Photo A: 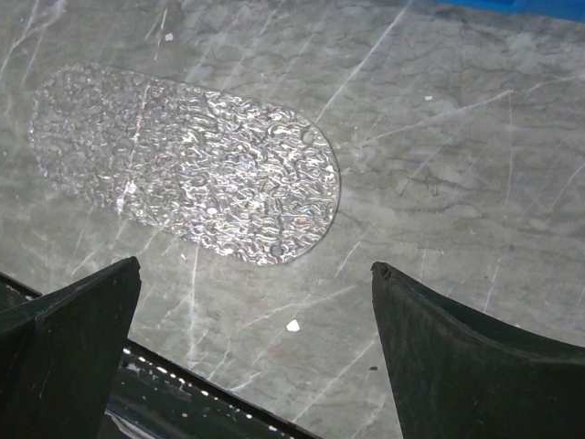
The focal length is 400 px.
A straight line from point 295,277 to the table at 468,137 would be 14.7 cm long.
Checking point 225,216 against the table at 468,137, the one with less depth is the table at 468,137.
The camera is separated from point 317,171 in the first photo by 28.1 cm.
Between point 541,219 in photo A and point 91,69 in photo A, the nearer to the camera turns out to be point 541,219 in photo A.
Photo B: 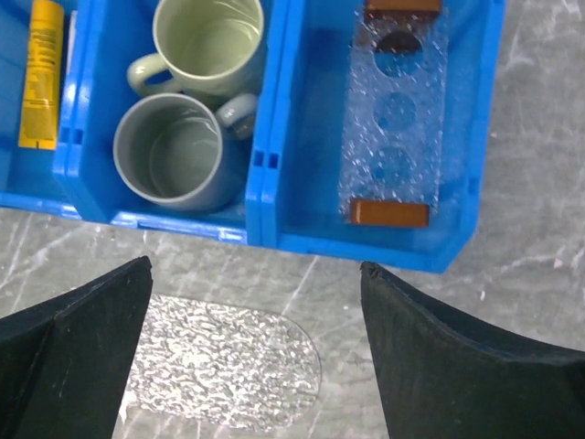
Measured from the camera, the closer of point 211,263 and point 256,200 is point 256,200.
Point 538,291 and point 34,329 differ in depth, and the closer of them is point 34,329.
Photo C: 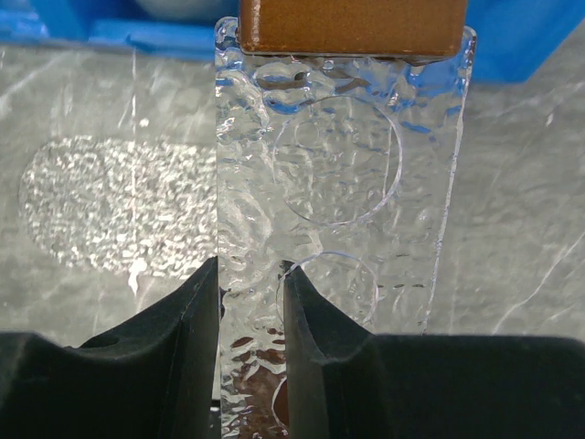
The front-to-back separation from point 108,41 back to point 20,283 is 9.2 cm.
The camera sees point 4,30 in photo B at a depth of 37.7 cm.
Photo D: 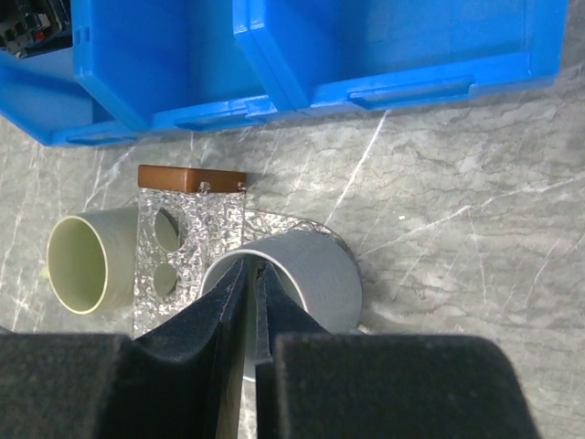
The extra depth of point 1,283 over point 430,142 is 28.5 cm.
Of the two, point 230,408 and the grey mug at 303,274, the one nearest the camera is point 230,408.
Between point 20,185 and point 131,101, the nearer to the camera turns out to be point 131,101.
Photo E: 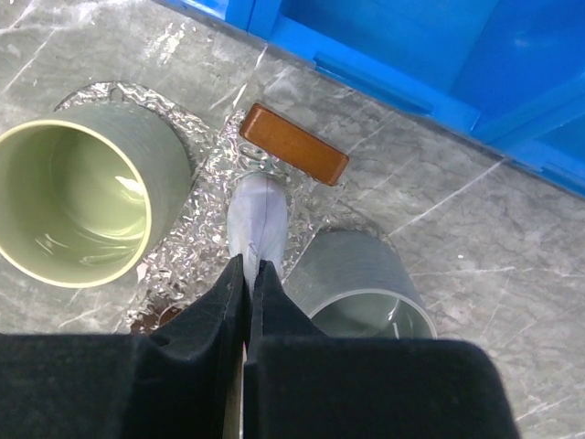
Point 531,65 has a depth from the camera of 20.8 cm.
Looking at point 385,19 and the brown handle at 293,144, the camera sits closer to the brown handle at 293,144.
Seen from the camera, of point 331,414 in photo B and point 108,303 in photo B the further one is point 331,414 in photo B.
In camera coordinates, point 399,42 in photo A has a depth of 26.0 cm.
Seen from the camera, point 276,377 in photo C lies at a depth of 14.4 cm.
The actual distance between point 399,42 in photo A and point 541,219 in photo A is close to 14.0 cm.
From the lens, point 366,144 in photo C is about 12.3 cm away.
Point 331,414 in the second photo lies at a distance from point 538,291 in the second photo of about 22.9 cm.
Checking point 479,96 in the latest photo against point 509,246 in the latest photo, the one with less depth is point 479,96 in the latest photo.
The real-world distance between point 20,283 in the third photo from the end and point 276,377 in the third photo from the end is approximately 31.9 cm.
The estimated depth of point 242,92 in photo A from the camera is 29.4 cm.
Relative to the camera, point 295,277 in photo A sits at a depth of 29.2 cm.
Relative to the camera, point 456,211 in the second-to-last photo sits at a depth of 28.7 cm.
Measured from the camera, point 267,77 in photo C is 11.3 cm away.
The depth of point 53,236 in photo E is 23.7 cm.
